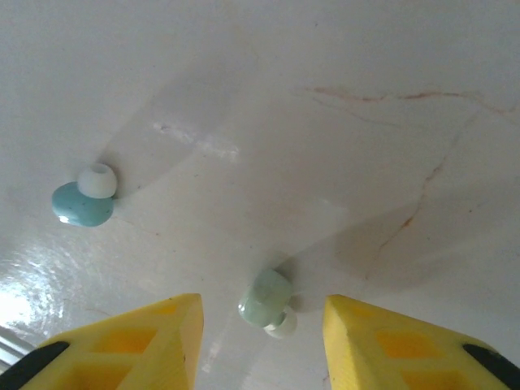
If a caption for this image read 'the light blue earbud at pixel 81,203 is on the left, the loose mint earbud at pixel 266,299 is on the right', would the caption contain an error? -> No
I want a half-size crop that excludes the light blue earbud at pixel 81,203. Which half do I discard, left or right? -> Left
